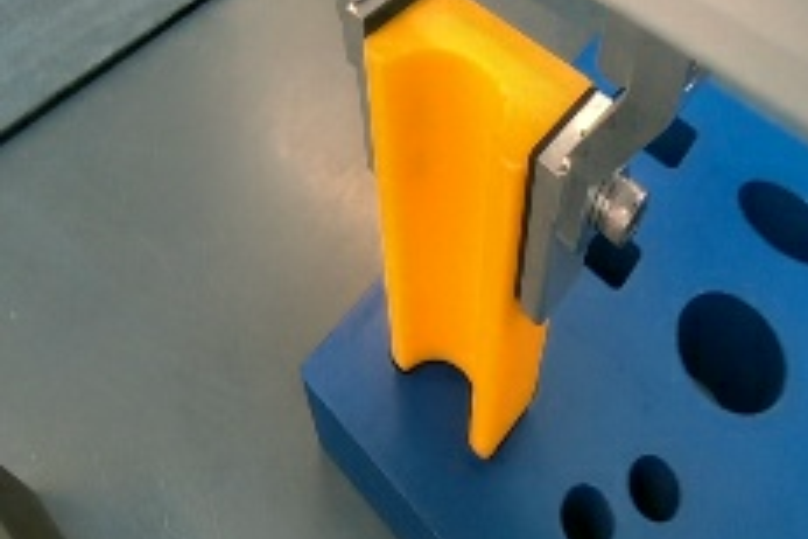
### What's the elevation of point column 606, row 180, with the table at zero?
It's 6 inches up.

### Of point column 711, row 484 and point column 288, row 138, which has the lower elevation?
Point column 288, row 138 is lower.

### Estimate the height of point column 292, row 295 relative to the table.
Its height is 0 inches.

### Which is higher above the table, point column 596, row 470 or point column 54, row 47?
Point column 596, row 470 is higher.

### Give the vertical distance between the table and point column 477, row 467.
It's 2 inches up.

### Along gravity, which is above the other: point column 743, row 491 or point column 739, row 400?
Point column 743, row 491 is higher.

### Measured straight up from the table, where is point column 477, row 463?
Its height is 2 inches.

